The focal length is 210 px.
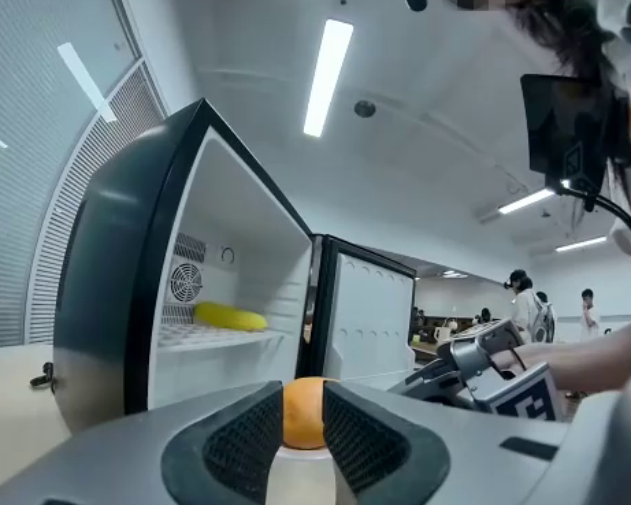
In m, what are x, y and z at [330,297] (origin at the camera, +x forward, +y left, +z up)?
(0.489, -0.037, -0.109)

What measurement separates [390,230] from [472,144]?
195.2 centimetres

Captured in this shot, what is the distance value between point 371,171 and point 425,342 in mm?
2843

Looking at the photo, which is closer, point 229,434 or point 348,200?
point 229,434

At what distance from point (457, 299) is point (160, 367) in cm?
577.5

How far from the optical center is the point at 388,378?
53.3 centimetres

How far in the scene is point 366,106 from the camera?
174.0 centimetres

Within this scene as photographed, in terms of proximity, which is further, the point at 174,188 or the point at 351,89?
the point at 351,89

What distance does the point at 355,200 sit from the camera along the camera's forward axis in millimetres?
3348

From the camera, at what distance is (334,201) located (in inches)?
128.49

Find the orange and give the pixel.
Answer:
[304,415]

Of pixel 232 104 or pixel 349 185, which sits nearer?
pixel 232 104

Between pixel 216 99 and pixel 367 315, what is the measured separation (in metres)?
3.25

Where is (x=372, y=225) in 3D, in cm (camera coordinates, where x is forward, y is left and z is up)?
(336.1, -93.8, 45.5)

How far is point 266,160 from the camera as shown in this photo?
3.10 m

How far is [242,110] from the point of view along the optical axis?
2.59 meters

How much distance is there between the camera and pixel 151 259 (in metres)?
0.14

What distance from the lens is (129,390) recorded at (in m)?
0.10
